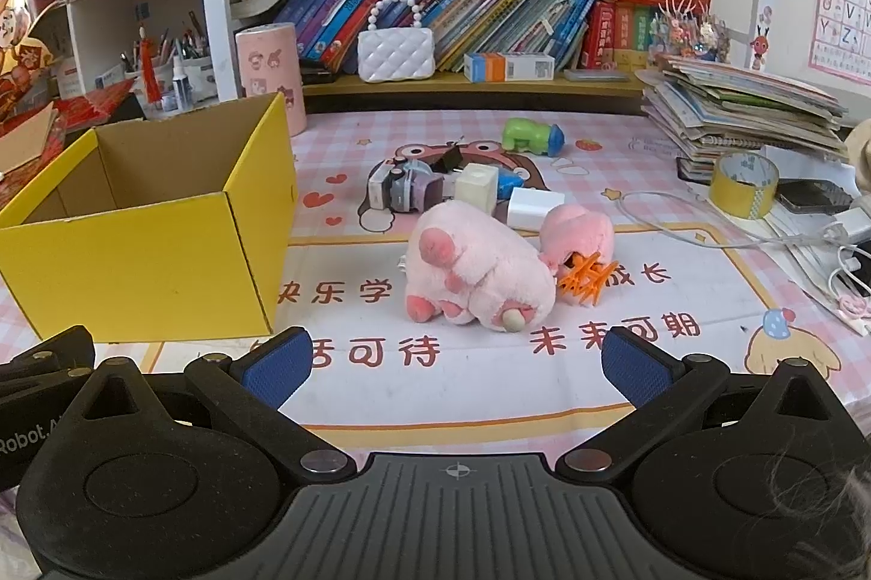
Q: The yellow tape roll stays where it is. Does the pink plush pig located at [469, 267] need to be moved left or right to reach it?
A: right
Q: Hey, the place where the pink plush pig located at [469, 267] is: how would the white charger block located at [529, 205] have to move to get there, in the camera's left/right, up/down and forward/back? Measure in meters.
A: left by 0.058, down by 0.043, back by 0.124
Q: Which way, closer to the camera or farther from it, must the pink plush pig be carried to arrive at the yellow tape roll?
A: farther
